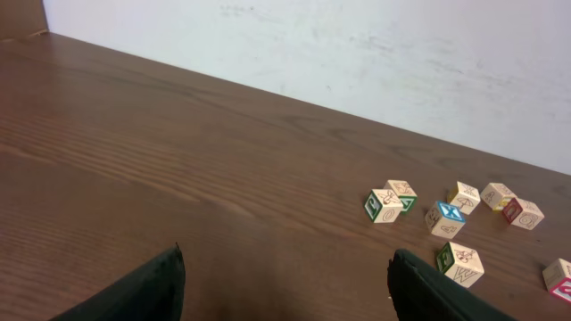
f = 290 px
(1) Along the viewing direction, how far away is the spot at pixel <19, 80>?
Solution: Around 41 cm.
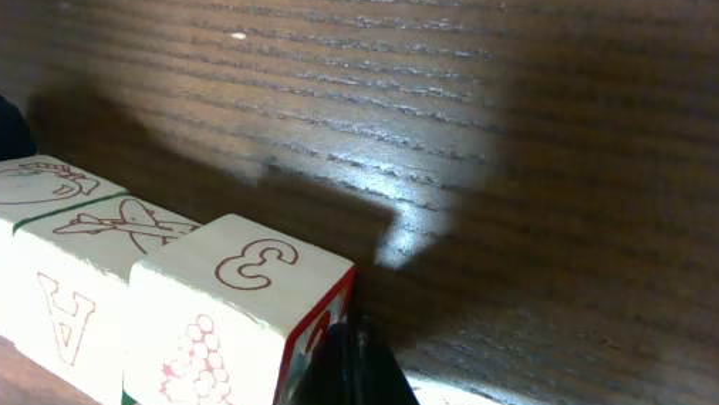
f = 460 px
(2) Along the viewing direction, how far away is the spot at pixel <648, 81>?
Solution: Around 7 cm.
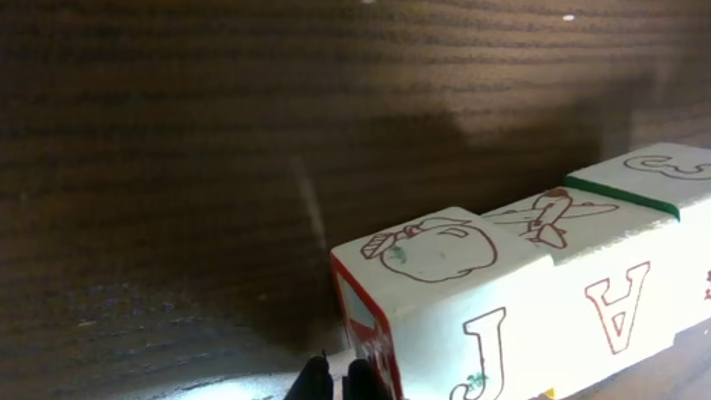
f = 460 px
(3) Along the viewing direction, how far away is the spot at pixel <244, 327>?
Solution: Around 9 cm.
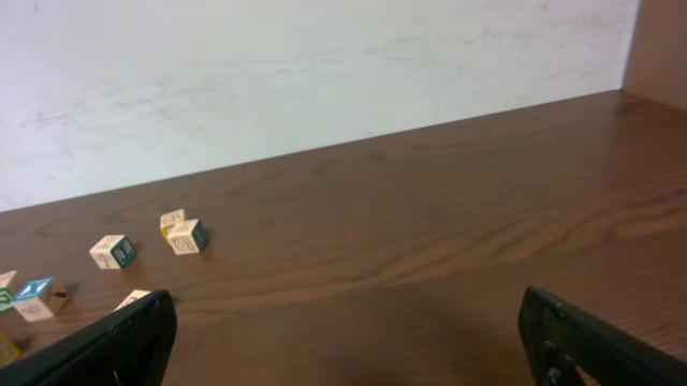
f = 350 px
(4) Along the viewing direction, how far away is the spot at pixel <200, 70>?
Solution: Around 52 cm.
